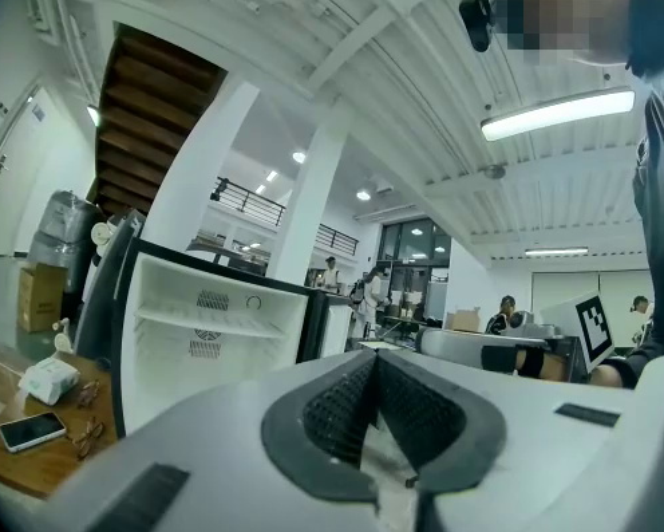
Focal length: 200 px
**Which is farther out, pixel (329,119) or pixel (553,237)?**
pixel (553,237)

**How far back from the lens is pixel (400,148), in cm?**
197

**How far away does pixel (425,205) sit from the point where this was shot, in cm?**
257

